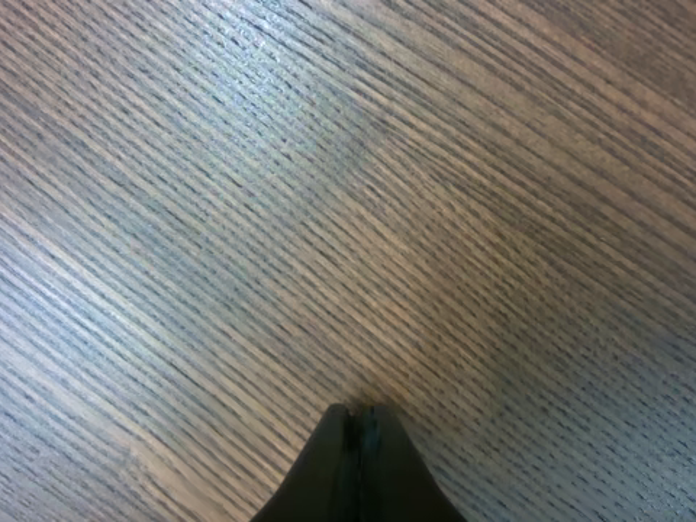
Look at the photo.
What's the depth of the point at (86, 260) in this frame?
About 105 mm
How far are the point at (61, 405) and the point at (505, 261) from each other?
About 105 mm
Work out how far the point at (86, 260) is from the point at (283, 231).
About 45 mm
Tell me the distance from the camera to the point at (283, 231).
About 99 mm
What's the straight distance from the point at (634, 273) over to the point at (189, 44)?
About 101 mm
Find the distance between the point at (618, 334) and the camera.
About 93 mm
